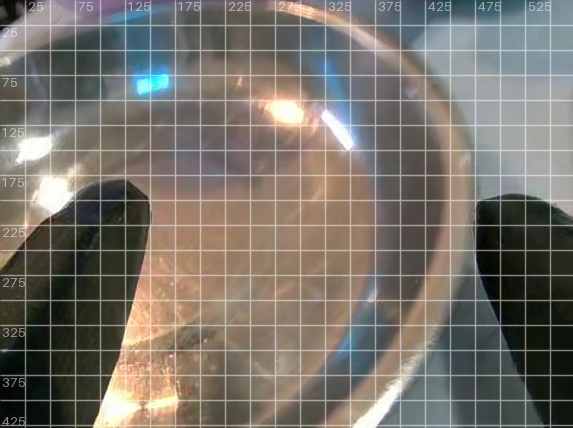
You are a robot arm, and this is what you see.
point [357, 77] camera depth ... 15 centimeters
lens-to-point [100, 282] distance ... 7 centimeters
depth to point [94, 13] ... 19 centimeters
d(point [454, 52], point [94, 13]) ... 14 centimeters
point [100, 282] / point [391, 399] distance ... 5 centimeters
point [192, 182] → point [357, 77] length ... 6 centimeters
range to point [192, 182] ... 16 centimeters
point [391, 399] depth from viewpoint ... 8 centimeters
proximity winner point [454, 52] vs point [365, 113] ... point [365, 113]
